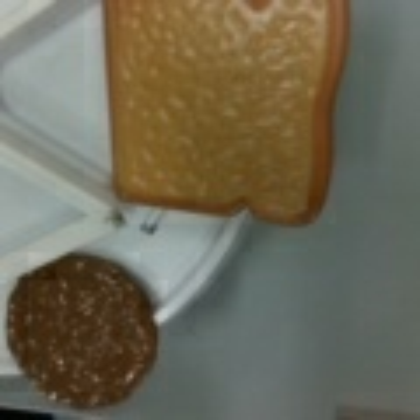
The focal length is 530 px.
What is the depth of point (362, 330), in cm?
32.6
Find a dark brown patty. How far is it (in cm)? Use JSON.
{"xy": [82, 327], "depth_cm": 23.8}
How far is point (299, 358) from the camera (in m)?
0.339
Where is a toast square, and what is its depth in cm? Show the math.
Pixel: (222, 106)
Opposite edges: (110, 112), (330, 112)
Size in pixels = 330 - 110 = 220 px
True size: about 7.9 cm
Distance from the camera = focal length * true size / size in pixels = 530 * 7.9 / 220 = 19.0 cm
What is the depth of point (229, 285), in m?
0.329
